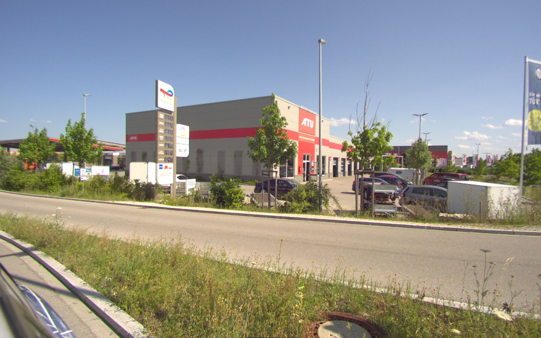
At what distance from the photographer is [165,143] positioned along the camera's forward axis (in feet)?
49.9

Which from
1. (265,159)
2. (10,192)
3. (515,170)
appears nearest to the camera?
(265,159)

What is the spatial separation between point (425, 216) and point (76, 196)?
18.4 m

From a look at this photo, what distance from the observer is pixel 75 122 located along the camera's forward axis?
20.3 m

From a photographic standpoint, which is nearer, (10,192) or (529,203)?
(529,203)

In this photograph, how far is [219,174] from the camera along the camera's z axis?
105 feet

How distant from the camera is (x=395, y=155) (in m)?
10.5

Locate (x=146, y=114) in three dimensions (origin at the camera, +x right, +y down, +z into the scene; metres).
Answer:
(-16.60, -7.27, 38.97)

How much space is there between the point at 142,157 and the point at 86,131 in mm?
19273

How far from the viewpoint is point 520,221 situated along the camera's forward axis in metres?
8.49

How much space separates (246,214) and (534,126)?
1457cm

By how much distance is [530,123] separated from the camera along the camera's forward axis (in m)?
13.6

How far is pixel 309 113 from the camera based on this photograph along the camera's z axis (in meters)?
36.6

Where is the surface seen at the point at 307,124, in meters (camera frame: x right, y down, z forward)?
(5.35, -5.44, 36.21)

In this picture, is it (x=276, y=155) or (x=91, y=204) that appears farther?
(x=91, y=204)

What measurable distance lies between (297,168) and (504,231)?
27.1 meters

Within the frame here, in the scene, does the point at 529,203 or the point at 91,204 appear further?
the point at 91,204

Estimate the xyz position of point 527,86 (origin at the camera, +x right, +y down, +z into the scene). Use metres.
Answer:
(12.52, -3.80, 13.49)

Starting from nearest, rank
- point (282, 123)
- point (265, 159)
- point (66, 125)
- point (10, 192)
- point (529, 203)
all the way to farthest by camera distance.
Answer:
point (529, 203), point (282, 123), point (265, 159), point (66, 125), point (10, 192)

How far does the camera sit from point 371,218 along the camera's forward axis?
9.85 m

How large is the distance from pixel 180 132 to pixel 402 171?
1349 inches

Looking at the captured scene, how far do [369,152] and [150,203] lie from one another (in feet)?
34.6

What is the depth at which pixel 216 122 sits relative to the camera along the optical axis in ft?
107
